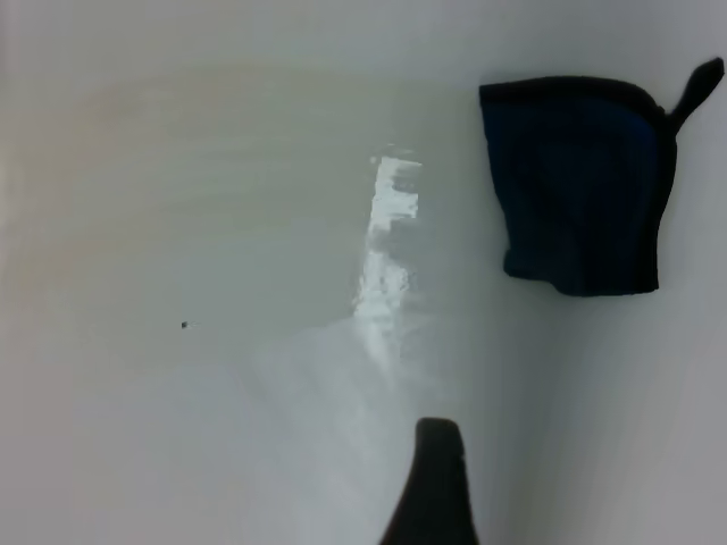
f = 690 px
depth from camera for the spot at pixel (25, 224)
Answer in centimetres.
Depth: 41.3 centimetres.
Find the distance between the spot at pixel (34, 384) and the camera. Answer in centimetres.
I'd say 43.1 centimetres.
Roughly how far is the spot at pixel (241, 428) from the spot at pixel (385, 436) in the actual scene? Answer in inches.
About 3.5 inches.
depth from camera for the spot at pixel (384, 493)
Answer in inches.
Estimated at 17.0 inches.
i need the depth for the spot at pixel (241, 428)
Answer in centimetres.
Looks like 43.0 centimetres.
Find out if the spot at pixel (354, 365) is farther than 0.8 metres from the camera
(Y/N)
N
